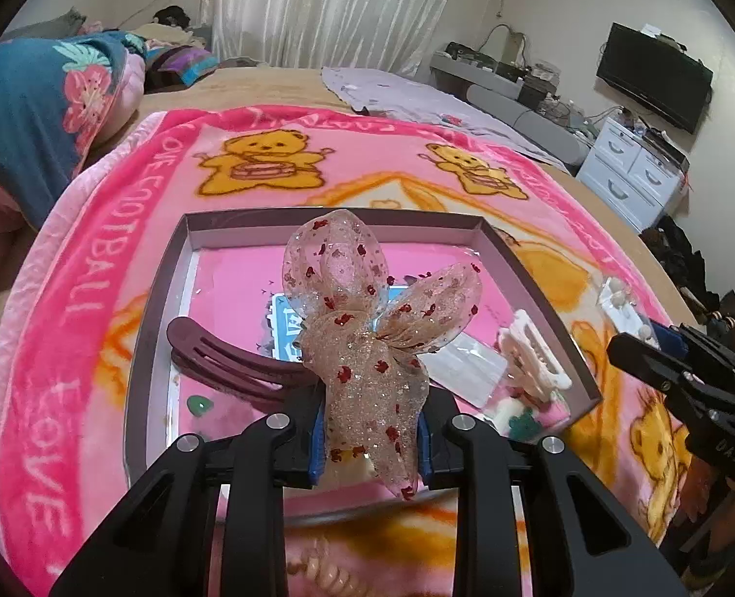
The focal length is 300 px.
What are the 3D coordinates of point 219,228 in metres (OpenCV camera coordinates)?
(-0.129, -0.060, 0.234)

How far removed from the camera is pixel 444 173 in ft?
1.494

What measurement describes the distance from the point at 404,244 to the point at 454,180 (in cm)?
22.8

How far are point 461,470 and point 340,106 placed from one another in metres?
0.823

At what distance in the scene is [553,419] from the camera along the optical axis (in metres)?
0.190

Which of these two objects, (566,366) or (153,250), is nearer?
(566,366)

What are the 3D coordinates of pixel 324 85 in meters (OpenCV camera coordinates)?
(-0.152, -0.757, 0.862)

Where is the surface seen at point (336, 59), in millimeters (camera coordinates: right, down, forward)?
(-267, -2009, 1923)

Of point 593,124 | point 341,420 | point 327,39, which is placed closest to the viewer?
point 341,420

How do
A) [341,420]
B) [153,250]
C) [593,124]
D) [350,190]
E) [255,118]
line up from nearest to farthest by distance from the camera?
1. [341,420]
2. [153,250]
3. [350,190]
4. [255,118]
5. [593,124]

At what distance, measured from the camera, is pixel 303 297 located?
4.22 inches

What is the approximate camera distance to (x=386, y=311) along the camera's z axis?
116 millimetres

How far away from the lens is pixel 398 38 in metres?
1.879

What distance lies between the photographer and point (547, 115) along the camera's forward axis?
151.5cm

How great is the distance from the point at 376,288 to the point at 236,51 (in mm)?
2671

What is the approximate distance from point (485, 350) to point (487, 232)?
15.4 centimetres

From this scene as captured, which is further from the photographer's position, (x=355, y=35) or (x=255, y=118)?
(x=355, y=35)

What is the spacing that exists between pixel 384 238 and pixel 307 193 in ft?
0.372

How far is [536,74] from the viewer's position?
151.7 cm

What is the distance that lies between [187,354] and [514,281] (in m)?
0.279

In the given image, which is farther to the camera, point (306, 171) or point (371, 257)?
point (306, 171)

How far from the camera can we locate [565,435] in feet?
0.610

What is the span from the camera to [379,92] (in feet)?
2.778
